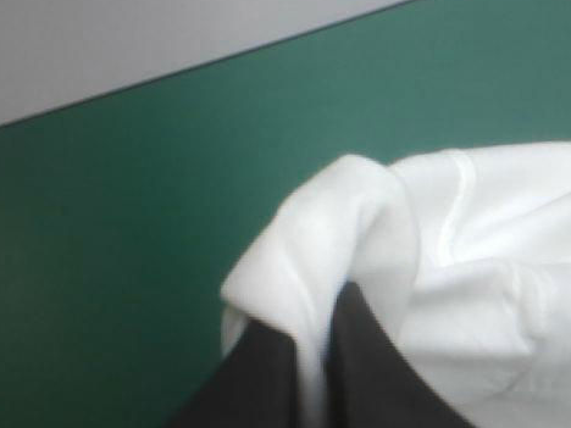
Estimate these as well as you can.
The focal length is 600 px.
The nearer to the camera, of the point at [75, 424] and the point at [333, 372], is the point at [333, 372].
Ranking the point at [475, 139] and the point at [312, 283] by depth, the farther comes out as the point at [475, 139].
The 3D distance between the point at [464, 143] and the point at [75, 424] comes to 9.1 in.
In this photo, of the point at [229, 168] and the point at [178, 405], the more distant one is the point at [229, 168].
